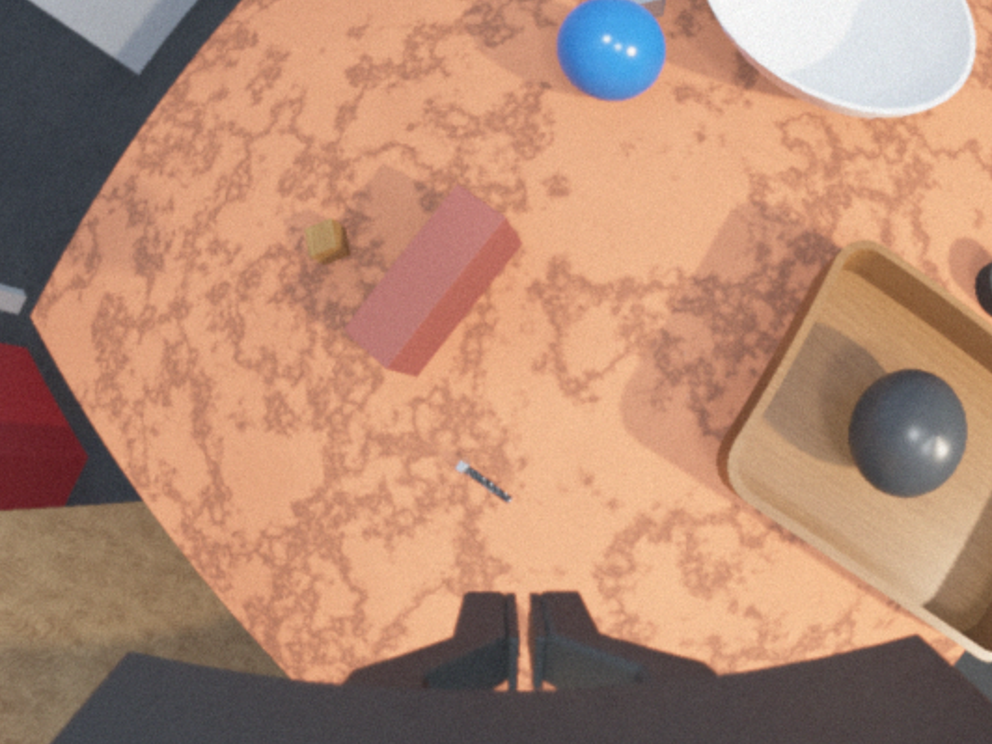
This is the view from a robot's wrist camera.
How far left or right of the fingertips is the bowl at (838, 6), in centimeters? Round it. right by 24
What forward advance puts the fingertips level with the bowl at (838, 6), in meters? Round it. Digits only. 0.23
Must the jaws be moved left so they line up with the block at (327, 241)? Yes.
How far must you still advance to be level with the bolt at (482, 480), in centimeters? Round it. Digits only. 20
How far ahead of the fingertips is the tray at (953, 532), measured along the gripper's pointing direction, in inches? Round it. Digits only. 5
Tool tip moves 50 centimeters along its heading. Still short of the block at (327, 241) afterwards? No.
